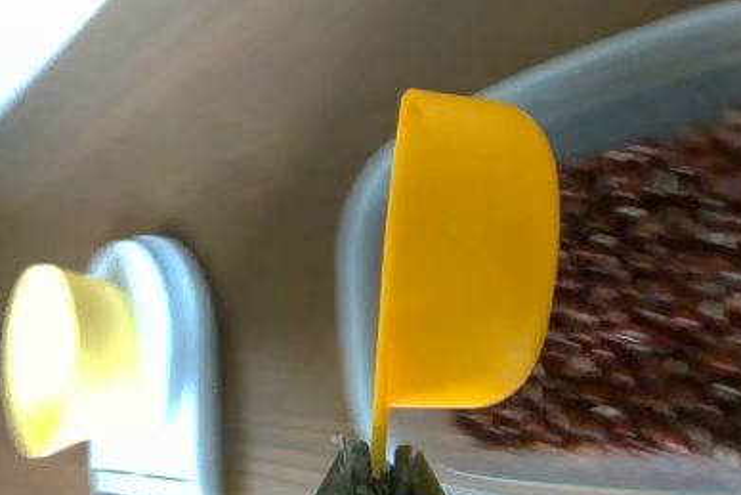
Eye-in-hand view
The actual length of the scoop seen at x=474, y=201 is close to 6 centimeters.
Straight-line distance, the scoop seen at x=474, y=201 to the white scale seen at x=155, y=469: 37 centimeters.
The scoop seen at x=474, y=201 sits 11 centimeters from the camera.
